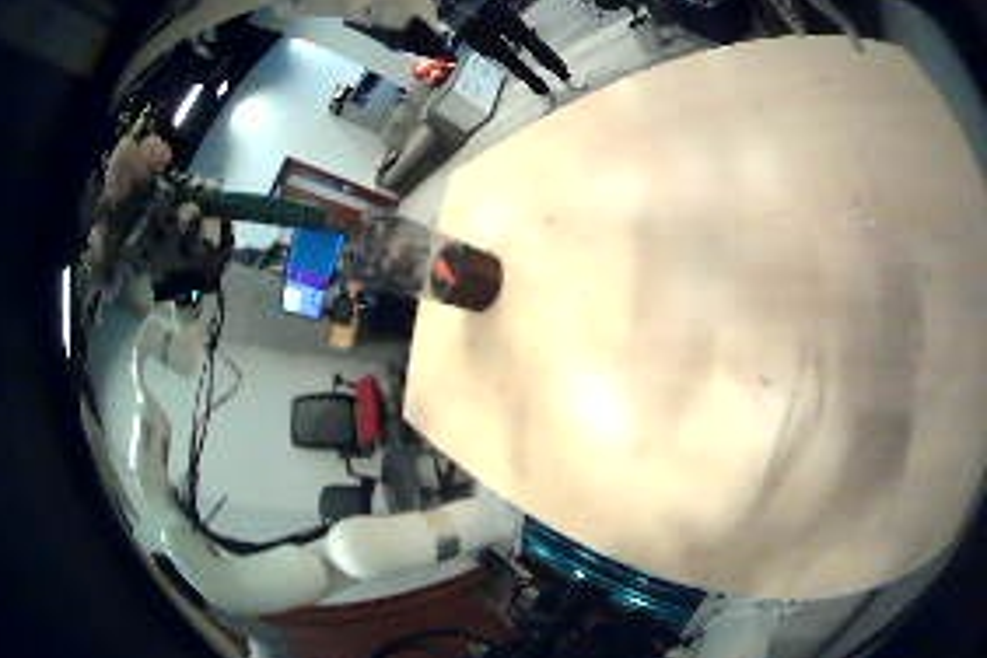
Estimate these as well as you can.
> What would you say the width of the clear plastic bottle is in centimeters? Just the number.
9.9
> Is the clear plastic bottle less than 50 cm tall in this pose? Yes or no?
Yes.
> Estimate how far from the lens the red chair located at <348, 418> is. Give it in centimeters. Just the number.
163.5
